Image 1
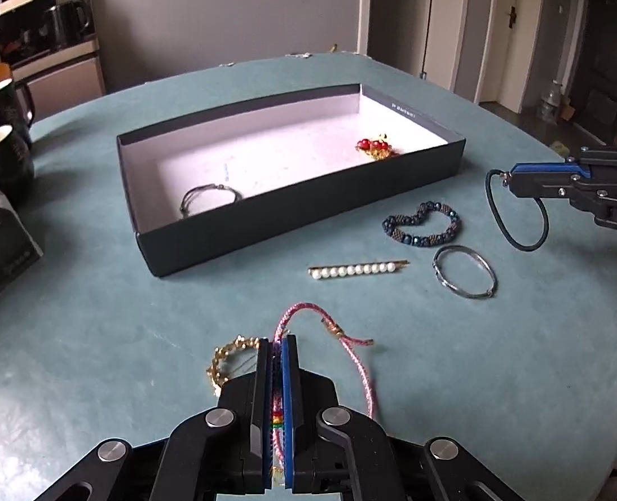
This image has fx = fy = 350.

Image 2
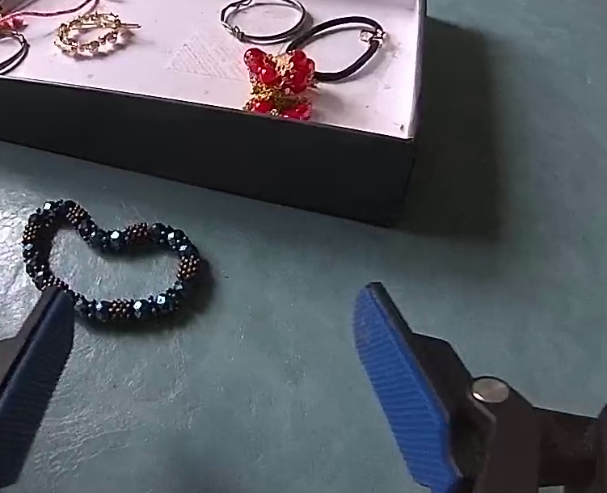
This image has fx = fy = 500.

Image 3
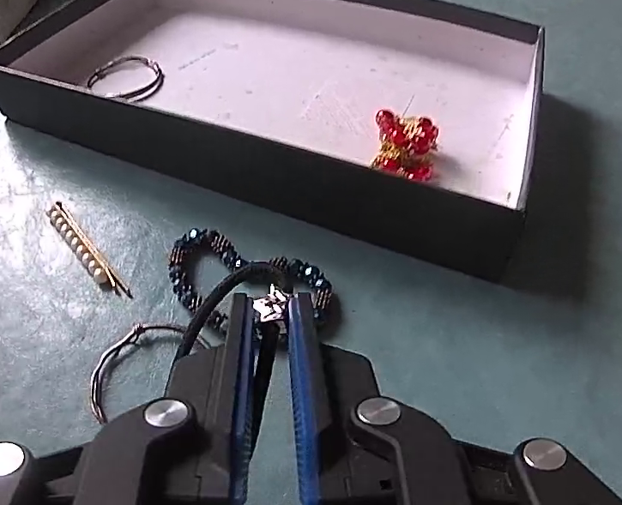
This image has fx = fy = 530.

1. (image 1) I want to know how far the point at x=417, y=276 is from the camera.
It's 23cm away.
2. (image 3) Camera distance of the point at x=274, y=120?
Its depth is about 27cm.
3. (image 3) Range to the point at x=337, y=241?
Depth: 23cm.
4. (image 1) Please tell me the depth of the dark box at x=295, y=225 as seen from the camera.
Roughly 25cm from the viewpoint.
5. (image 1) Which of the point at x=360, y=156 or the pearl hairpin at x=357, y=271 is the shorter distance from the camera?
The pearl hairpin at x=357, y=271 is closer.
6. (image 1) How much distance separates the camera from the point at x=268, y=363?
Maybe 10cm.
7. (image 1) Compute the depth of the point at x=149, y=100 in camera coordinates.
Close to 47cm.
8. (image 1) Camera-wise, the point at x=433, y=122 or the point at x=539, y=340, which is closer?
The closer one is the point at x=539, y=340.
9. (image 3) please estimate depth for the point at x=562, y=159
The depth is 26cm.
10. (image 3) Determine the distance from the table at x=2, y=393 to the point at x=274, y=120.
Looks like 19cm.
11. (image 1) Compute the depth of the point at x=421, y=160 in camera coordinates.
28cm or so.
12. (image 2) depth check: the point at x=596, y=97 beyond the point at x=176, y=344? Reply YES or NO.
YES
